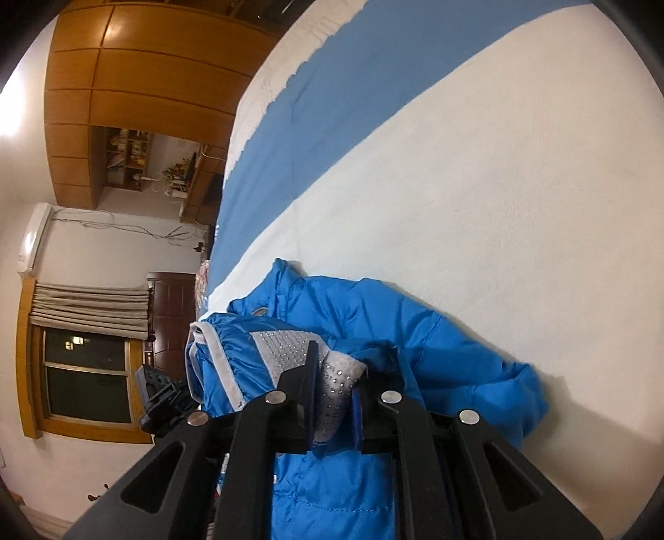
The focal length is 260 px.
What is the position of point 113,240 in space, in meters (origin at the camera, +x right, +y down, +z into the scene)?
(-2.375, -0.456, 2.007)

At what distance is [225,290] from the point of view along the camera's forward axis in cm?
45.6

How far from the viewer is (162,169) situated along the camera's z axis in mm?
2361

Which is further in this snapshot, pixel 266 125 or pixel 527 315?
pixel 266 125

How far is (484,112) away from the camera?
11.9 centimetres

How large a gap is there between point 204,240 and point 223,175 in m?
0.791

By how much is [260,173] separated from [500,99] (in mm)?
375

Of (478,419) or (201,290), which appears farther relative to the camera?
(201,290)

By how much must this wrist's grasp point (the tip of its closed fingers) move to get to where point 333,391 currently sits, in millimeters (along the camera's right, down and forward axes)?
(0, 6, -36)

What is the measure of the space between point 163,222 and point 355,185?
9.879ft

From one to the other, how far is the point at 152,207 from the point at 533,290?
3.292m

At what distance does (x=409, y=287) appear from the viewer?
0.163 m

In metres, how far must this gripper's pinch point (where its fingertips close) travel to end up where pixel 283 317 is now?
0.106

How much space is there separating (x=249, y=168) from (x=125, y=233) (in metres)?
2.723

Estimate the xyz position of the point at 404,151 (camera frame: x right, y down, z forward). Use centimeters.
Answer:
(5.6, -10.0, 17.1)

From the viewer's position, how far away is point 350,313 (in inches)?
6.65

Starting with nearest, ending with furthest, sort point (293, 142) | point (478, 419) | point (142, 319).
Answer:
point (478, 419) → point (293, 142) → point (142, 319)

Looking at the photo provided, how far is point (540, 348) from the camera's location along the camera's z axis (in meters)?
0.094

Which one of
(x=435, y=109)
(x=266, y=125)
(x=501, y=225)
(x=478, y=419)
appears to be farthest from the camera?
(x=266, y=125)

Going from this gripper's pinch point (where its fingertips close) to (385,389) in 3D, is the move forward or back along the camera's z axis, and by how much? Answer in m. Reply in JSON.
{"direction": "back", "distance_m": 0.042}

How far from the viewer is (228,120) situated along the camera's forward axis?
5.307 ft

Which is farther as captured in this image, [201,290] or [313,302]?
[201,290]

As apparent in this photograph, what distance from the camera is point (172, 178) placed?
2.471m

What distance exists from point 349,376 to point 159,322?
259.6cm

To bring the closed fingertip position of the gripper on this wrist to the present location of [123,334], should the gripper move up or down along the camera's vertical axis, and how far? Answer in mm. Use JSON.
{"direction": "down", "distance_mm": 452}

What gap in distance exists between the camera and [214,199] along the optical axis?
2406 millimetres

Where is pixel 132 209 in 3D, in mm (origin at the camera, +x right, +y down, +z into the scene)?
(-2316, -854, 2219)
